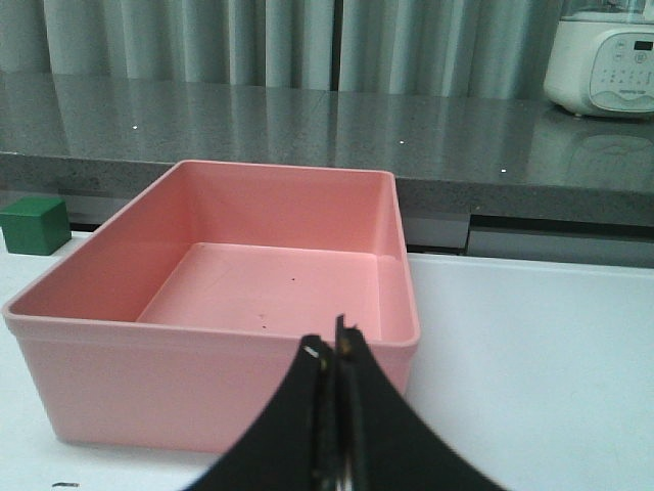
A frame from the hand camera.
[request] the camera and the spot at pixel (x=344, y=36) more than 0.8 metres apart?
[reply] yep
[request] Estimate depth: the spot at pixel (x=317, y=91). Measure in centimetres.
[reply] Somewhere near 109.3 centimetres.
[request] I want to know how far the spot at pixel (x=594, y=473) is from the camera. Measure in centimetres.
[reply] 32.6 centimetres from the camera.
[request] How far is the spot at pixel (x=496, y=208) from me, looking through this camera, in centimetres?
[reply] 57.6 centimetres, roughly.
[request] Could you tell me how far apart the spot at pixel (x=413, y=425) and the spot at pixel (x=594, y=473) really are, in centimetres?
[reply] Looks like 32.3 centimetres.
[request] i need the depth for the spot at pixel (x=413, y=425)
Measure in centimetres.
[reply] The spot at pixel (x=413, y=425) sits about 7.6 centimetres away.
